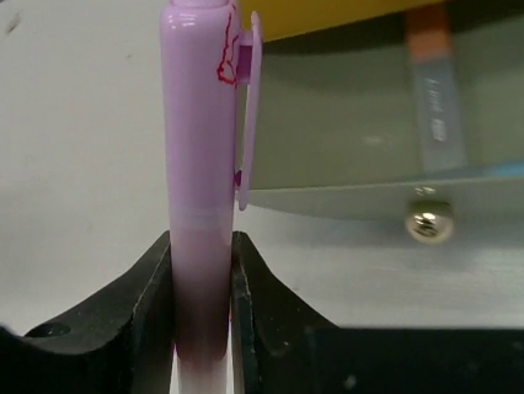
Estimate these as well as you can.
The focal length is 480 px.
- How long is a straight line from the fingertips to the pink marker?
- About 7.7 cm from the pink marker.
